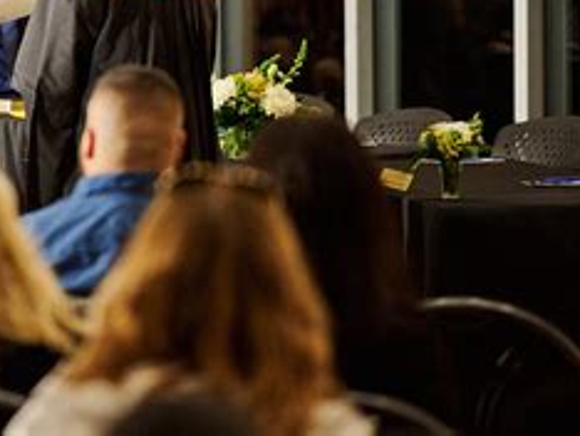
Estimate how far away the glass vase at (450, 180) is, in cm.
1040.1
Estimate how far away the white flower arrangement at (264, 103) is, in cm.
1109.0
